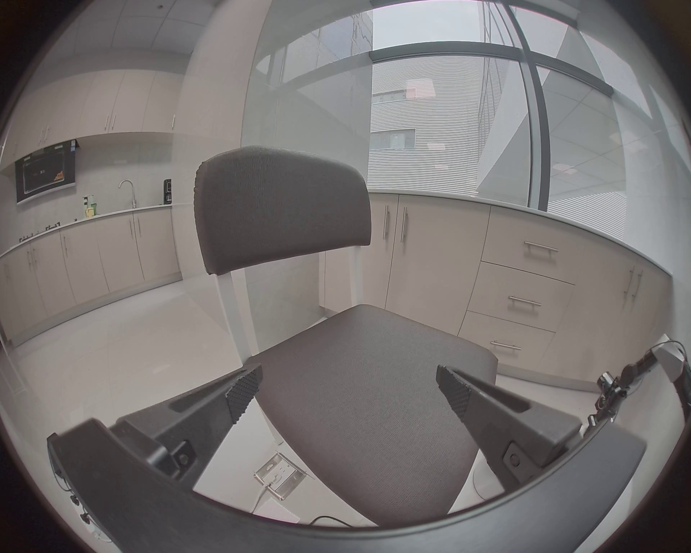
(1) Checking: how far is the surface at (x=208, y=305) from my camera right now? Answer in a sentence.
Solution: The surface at (x=208, y=305) has a depth from the camera of 109.8 centimeters.
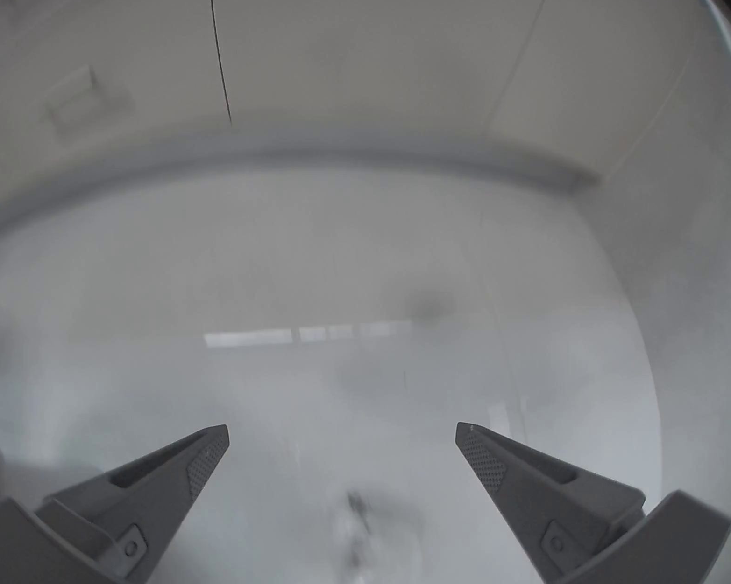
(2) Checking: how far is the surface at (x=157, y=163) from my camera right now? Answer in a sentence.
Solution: The surface at (x=157, y=163) has a depth from the camera of 32.0 centimeters.
